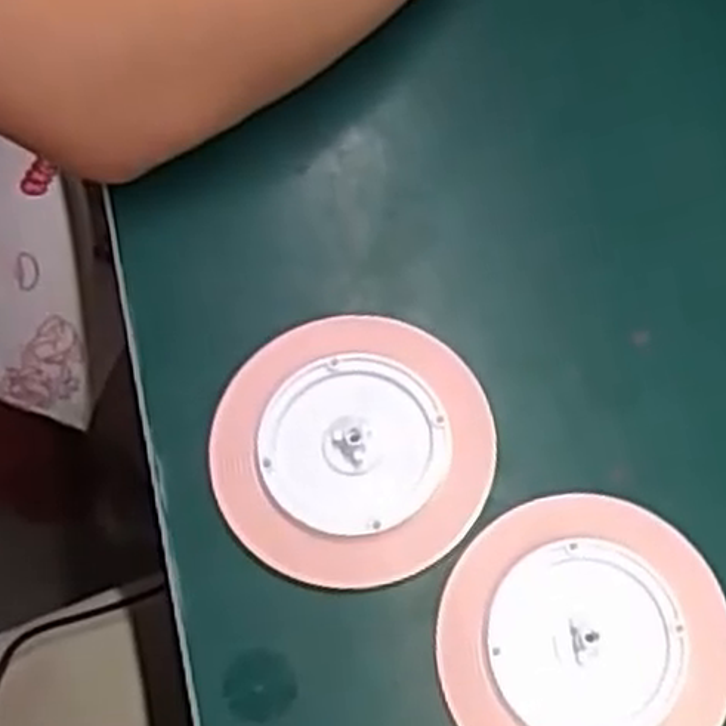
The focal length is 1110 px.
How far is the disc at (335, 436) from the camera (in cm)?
41.0
